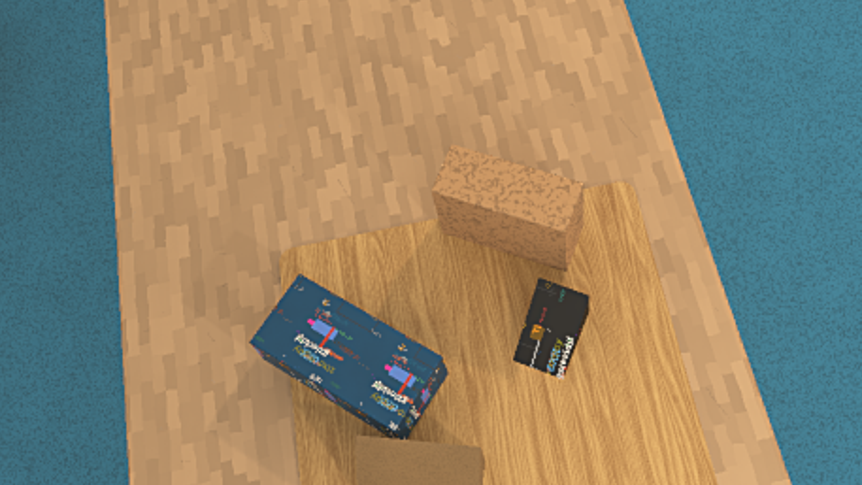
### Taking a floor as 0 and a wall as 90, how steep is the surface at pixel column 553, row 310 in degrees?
approximately 30 deg

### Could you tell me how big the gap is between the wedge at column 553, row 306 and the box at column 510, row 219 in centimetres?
approximately 2.8 cm

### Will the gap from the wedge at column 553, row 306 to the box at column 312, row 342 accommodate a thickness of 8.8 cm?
no

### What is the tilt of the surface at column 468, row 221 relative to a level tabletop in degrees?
approximately 90 deg

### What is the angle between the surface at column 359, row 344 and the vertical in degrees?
approximately 90 deg

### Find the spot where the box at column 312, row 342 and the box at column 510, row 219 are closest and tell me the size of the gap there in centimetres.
approximately 11.5 cm

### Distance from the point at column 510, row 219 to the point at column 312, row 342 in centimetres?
approximately 20.6 cm

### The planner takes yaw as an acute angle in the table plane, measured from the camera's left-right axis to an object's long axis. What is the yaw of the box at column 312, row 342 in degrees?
approximately 33 deg

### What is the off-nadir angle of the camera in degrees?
approximately 25 deg

